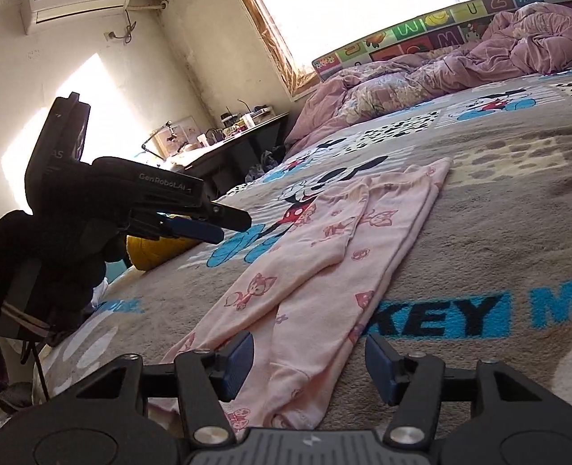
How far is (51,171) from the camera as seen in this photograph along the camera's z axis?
0.180 metres

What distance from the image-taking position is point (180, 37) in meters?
2.197

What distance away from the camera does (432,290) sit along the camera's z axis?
189 millimetres

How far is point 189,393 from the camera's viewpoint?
0.230ft

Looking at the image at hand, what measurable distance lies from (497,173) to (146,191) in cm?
32.9

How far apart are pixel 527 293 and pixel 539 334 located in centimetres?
3.3

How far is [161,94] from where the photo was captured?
214.5 centimetres

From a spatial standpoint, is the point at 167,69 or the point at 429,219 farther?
the point at 167,69

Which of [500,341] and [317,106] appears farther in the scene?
[317,106]

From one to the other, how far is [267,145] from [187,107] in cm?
69.3

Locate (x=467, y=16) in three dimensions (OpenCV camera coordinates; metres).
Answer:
(0.864, -1.103, 1.222)

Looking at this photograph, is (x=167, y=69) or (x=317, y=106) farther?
(x=167, y=69)

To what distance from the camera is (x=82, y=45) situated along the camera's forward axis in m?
1.687

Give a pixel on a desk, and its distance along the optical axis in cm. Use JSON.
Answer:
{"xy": [234, 141], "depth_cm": 176.4}

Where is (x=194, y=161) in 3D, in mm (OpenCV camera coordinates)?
(-429, -338, 1508)

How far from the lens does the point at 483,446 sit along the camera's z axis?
4.4 cm

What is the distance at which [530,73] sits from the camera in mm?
933

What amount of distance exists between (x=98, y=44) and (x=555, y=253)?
2.576m
